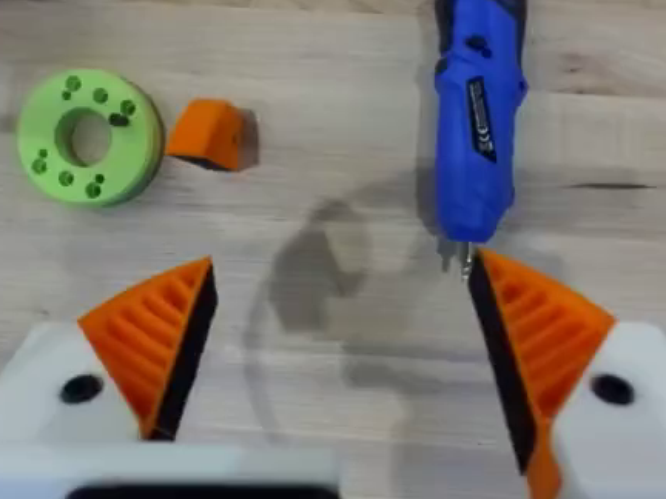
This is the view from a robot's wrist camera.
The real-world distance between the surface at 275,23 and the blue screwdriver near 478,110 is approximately 14.6 cm.
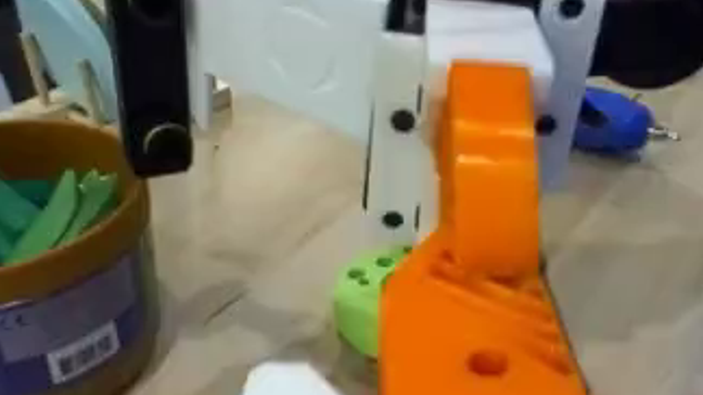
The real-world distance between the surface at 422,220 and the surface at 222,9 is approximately 10.9 cm.
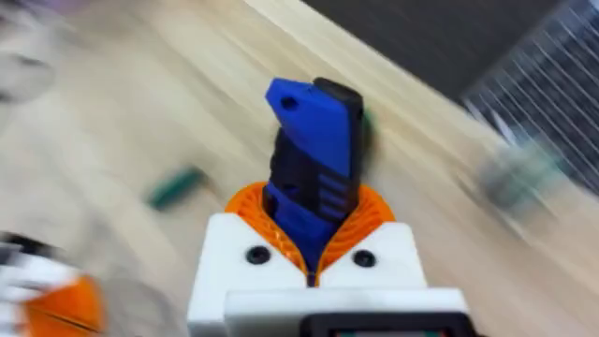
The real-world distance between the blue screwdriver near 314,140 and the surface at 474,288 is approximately 43.9 cm.
